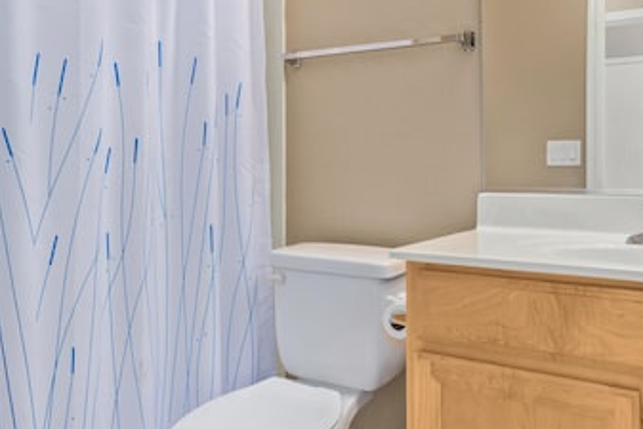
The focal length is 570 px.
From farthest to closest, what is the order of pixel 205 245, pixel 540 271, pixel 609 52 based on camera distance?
1. pixel 205 245
2. pixel 609 52
3. pixel 540 271

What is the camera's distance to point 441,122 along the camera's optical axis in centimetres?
165

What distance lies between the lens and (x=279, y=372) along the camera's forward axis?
6.60 feet

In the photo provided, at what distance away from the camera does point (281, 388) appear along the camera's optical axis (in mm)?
1601

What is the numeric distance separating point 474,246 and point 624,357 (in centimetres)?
36

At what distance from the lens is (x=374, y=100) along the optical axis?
1768 millimetres

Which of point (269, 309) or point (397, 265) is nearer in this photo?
point (397, 265)

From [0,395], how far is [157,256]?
45 cm

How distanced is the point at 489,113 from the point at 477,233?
351 millimetres

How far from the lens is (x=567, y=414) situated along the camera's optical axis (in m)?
1.02

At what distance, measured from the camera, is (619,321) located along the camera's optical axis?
0.97 metres

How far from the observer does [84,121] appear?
133 cm

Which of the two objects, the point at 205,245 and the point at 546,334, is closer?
the point at 546,334

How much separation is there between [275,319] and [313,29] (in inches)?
37.3

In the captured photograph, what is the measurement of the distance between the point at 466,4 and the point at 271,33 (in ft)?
2.29

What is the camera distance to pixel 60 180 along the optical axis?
130cm

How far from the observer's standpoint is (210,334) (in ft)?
5.69

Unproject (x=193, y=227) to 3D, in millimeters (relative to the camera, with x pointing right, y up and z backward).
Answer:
(-362, -33, -1664)

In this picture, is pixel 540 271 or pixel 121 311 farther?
pixel 121 311

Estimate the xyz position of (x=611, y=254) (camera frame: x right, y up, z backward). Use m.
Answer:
(0.64, -0.09, -1.25)

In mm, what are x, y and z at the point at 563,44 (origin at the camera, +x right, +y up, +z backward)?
(652, 457, -1476)

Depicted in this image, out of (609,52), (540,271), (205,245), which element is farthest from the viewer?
(205,245)

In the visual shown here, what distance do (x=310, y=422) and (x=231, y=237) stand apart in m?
0.62
